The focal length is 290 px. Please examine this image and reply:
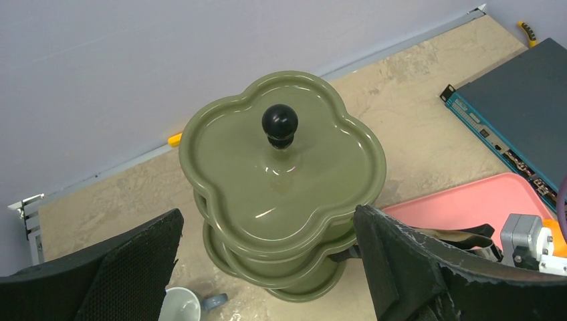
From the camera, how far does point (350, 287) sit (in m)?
0.47

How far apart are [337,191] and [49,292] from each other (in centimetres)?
23.7

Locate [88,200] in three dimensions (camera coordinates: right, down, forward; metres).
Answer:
(-0.371, 0.069, 0.530)

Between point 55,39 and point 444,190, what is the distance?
635 millimetres

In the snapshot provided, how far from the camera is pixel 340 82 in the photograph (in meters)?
0.64

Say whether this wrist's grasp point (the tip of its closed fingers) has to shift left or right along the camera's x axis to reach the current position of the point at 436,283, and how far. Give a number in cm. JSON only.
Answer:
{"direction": "right", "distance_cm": 4.6}

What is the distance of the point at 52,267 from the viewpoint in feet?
0.24

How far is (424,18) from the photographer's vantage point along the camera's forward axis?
68.4 centimetres

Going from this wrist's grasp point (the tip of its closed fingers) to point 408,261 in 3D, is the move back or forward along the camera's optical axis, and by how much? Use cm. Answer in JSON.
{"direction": "back", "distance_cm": 5.8}

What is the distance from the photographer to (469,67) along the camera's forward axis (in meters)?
0.66

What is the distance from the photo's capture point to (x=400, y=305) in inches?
3.76

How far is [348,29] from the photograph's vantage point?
592 mm

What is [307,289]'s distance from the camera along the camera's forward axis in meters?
0.46

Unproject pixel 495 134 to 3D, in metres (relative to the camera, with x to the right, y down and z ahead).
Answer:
(0.394, -0.056, 0.540)

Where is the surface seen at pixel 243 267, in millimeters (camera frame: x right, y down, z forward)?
(-54, 125, 346)

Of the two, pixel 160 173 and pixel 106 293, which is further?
pixel 160 173

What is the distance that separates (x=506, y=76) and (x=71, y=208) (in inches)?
35.23

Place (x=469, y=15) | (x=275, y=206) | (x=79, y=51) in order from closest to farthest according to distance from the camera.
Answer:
(x=275, y=206), (x=79, y=51), (x=469, y=15)

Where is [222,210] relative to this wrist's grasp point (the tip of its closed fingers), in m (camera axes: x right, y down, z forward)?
(-0.052, 0.019, 0.119)

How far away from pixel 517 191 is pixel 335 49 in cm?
45.0

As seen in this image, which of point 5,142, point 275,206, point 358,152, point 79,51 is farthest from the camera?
point 5,142

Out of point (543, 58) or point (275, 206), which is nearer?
point (275, 206)

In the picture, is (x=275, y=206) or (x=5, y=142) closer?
(x=275, y=206)

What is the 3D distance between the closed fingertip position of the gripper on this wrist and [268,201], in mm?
126

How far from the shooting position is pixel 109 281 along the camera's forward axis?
0.08m

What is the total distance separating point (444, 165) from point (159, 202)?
0.55 m

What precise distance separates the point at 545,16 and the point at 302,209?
31.79 inches
